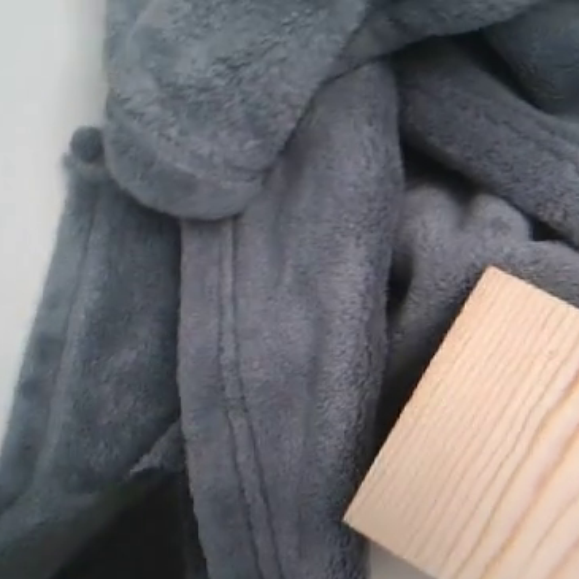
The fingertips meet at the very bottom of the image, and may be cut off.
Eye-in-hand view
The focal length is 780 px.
Question: Tell me the along-axis distance from the gripper's tips to the towel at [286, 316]. Tell me briefly.
Answer: Approximately 0.140 m.

Question: Tell me the along-axis distance from the gripper's tips to the cube. Tell me briefly.
Answer: Approximately 0.078 m.

Question: Is the gripper to the left of the cube in the image? Write 1 for yes and 0 for no.
Answer: 1

Question: Find the left/right offset of the towel relative to the tips of the gripper. Tell me briefly.
Answer: Estimate: 0.035 m to the left.

